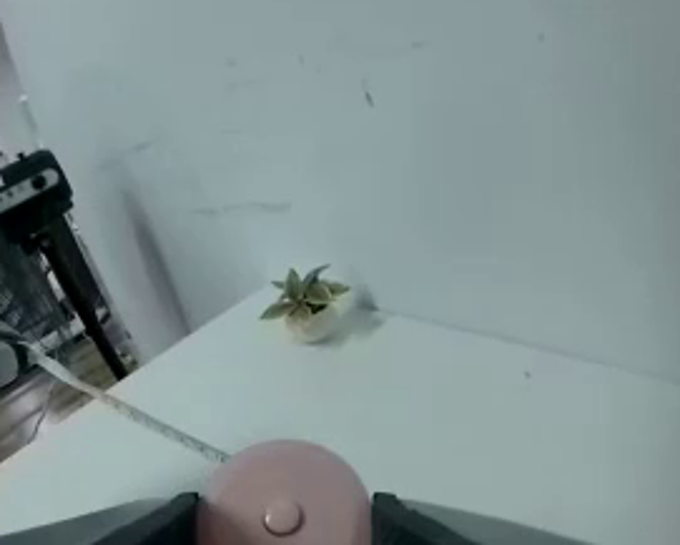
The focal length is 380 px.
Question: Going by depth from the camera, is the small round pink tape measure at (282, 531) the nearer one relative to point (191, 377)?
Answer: yes

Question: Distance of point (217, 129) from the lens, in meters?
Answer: 0.529 meters

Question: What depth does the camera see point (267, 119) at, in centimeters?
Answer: 46.0 centimeters

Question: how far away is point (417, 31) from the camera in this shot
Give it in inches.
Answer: 12.0 inches

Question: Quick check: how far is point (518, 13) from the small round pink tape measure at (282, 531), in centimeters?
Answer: 34.5 centimeters

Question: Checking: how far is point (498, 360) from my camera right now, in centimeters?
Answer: 35.9 centimeters

